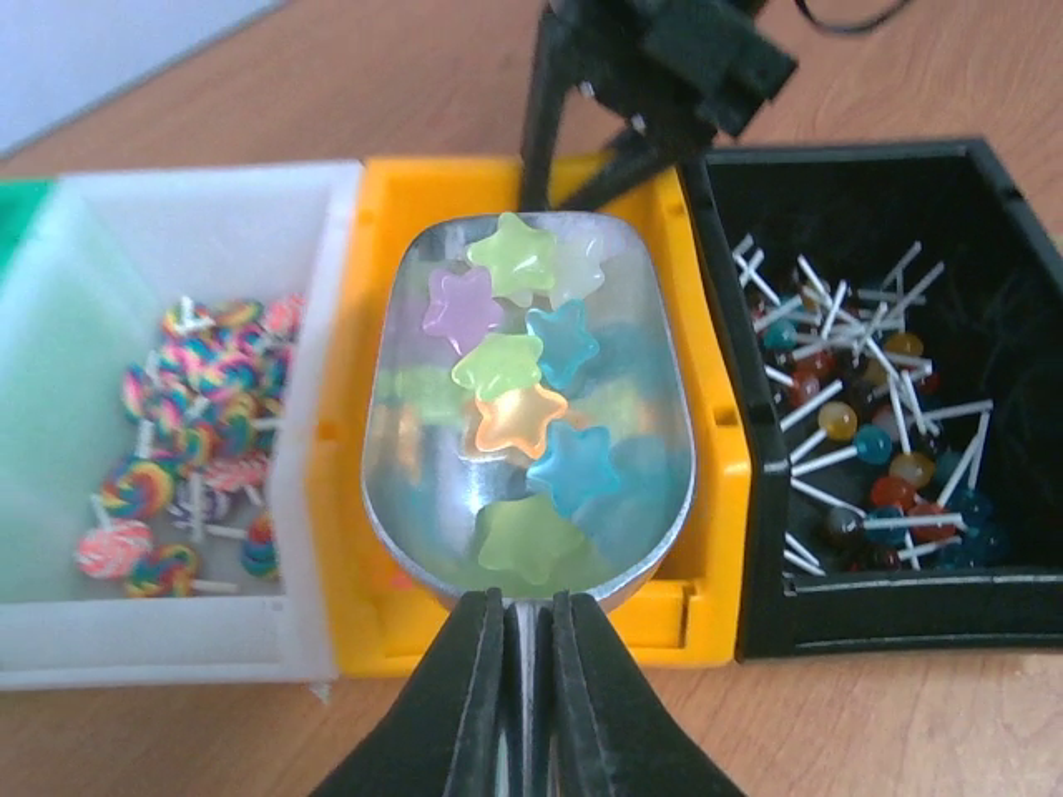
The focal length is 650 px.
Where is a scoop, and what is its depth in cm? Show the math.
Position in the image: (529, 449)
Edges: (362, 491), (691, 491)
Size in the image = 691 - 362 = 329 px
Real size ≈ 5.8 cm
Depth = focal length × real size / size in the image = 650 × 5.8 / 329 = 11.5 cm
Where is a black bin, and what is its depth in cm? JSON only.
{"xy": [847, 208], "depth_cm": 26.6}
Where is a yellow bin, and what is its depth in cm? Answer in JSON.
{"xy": [681, 621], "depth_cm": 18.5}
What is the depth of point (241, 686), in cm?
22.0
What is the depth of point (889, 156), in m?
0.25
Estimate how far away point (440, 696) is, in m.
0.06
